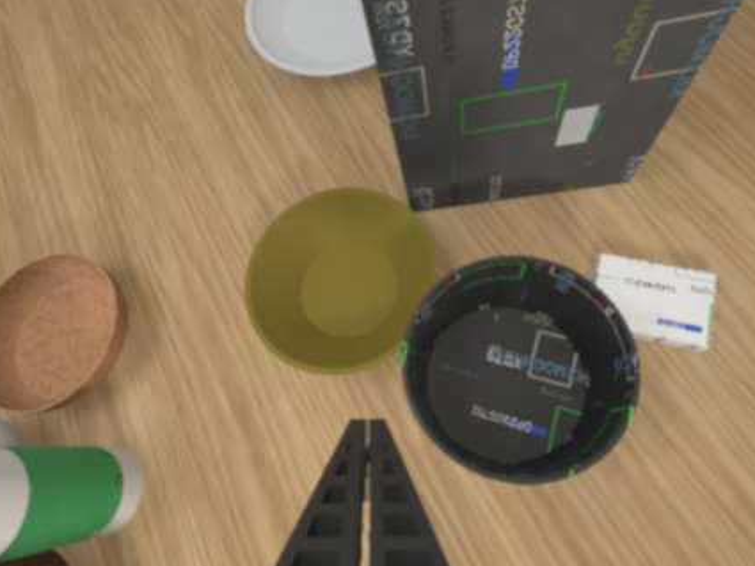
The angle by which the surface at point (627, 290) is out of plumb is 90 degrees.
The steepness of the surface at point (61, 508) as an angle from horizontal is 90 degrees.
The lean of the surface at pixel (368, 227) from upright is 43 degrees.
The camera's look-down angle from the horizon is 68 degrees.
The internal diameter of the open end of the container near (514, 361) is 3.3 inches.
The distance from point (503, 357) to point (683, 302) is 3.4 inches.
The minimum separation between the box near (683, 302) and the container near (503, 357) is 0.4 inches.
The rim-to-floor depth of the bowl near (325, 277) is 0.9 inches.
